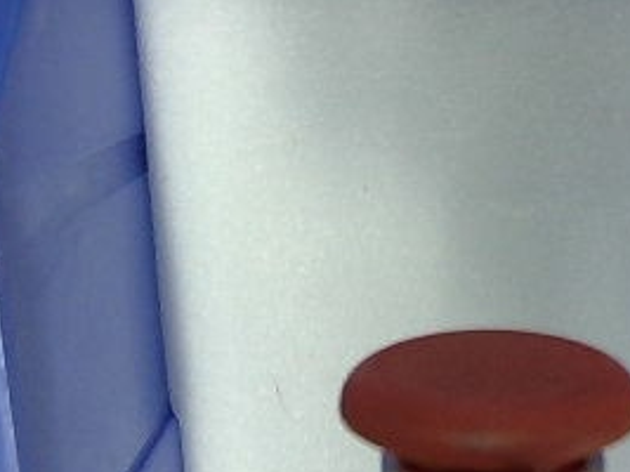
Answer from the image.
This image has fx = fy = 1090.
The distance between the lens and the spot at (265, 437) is 325mm.
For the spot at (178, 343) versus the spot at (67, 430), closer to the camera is the spot at (67, 430).
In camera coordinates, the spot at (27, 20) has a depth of 229mm.
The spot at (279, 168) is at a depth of 307mm.
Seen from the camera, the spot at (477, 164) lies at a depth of 303mm.
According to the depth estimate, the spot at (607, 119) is 297mm from the camera.
